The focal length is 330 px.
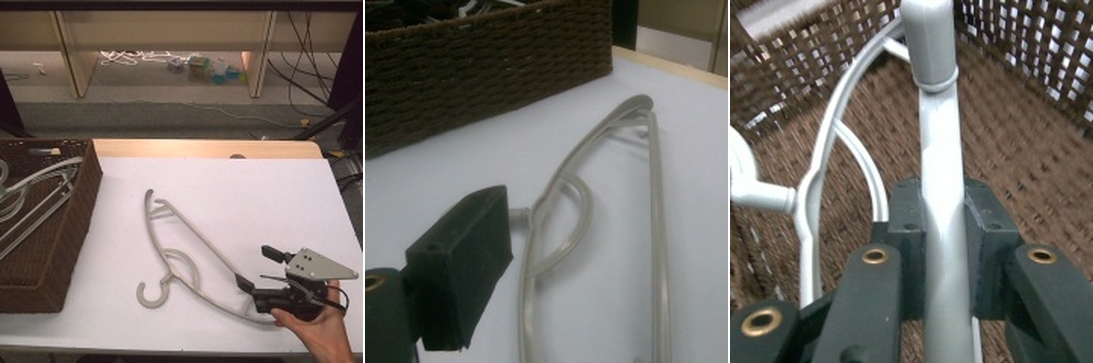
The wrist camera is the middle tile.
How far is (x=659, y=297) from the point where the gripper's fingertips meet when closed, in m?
0.11

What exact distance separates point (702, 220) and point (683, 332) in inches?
3.96

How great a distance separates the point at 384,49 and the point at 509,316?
28.8 cm

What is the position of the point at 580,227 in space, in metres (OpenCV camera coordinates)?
(0.026, 0.035, 0.246)

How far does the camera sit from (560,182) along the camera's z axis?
1.002 ft

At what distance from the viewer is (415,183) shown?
1.139ft

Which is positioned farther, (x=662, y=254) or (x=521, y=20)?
(x=521, y=20)

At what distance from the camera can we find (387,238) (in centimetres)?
29.2

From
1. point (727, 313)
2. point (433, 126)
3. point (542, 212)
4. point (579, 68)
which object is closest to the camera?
point (727, 313)

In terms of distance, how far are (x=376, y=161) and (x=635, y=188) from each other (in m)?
0.28

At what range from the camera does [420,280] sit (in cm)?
7.2

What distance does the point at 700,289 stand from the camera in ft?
0.69

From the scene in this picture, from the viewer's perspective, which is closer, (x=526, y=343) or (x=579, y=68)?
(x=526, y=343)

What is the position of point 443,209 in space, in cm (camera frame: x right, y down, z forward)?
(-9.0, 2.5, 31.1)

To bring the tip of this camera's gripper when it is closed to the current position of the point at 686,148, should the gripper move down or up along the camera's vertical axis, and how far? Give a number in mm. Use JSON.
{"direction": "up", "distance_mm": 44}

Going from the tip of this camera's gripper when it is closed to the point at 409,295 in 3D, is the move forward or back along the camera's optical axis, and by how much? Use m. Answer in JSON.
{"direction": "back", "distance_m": 0.037}

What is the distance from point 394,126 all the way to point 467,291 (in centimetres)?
35.2

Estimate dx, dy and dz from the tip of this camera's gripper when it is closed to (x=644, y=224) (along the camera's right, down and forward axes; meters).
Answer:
(0.054, 0.027, 0.153)

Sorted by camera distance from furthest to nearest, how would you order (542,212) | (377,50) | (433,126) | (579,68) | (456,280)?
(579,68) > (433,126) > (377,50) > (542,212) > (456,280)

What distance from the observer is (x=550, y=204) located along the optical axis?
0.949 ft

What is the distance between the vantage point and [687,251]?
23.5 cm

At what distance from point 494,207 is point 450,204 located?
0.23m

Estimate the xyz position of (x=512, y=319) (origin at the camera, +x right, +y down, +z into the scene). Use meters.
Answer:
(-0.021, 0.089, 0.217)

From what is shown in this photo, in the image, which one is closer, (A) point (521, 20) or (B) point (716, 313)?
(B) point (716, 313)

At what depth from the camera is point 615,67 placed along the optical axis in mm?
543

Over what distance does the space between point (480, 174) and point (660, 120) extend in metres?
0.22

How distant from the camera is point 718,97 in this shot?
422 millimetres
